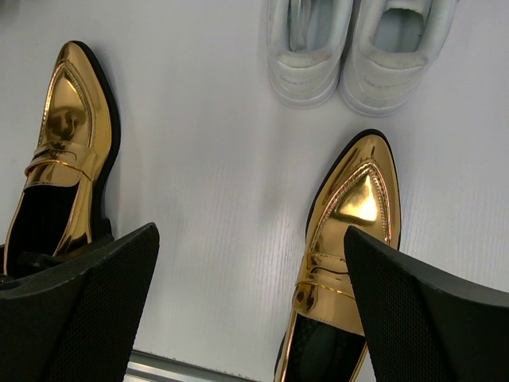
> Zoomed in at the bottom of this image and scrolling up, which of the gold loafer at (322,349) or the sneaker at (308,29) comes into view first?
the gold loafer
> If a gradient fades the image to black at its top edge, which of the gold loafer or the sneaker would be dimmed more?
the sneaker
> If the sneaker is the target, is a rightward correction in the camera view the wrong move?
no
